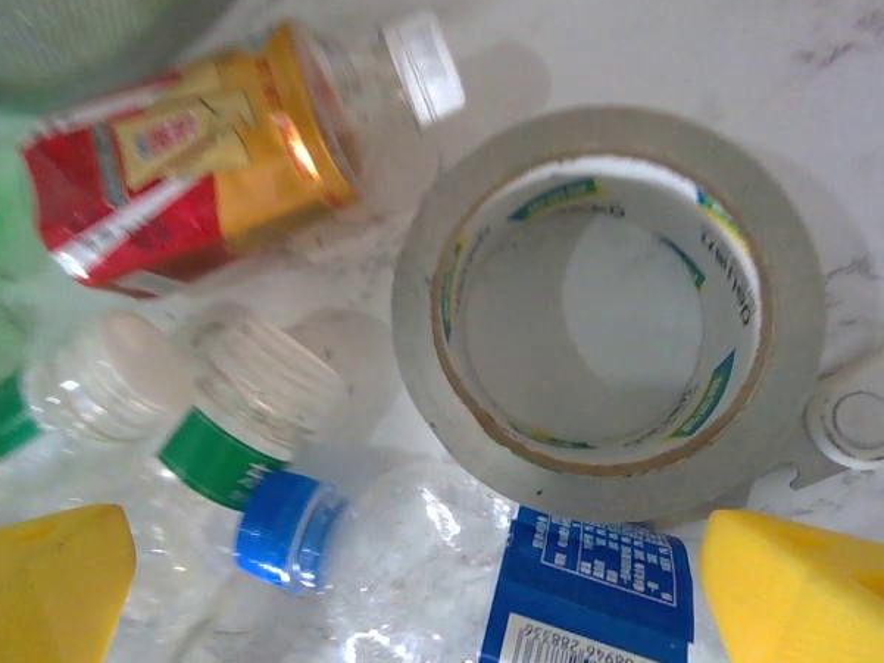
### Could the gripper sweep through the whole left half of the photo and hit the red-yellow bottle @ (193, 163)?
yes

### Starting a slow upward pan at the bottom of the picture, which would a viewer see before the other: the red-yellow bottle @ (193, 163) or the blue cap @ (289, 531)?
the blue cap

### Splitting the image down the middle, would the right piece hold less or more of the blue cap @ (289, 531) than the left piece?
less

